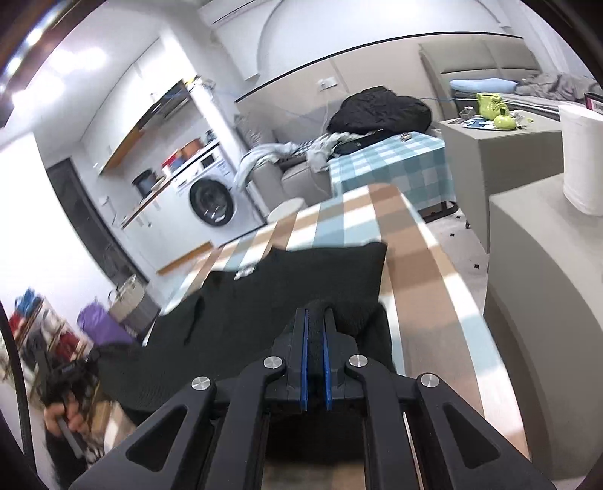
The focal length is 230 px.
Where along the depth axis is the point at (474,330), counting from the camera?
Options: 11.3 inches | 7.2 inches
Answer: 7.2 inches
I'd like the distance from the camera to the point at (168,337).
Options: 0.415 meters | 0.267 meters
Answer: 0.415 meters
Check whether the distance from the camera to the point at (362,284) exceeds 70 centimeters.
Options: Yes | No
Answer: No
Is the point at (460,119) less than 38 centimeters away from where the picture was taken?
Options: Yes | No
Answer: No
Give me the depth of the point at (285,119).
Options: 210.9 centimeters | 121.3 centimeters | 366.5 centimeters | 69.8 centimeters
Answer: 210.9 centimeters
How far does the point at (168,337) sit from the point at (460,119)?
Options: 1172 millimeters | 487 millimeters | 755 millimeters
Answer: 1172 millimeters
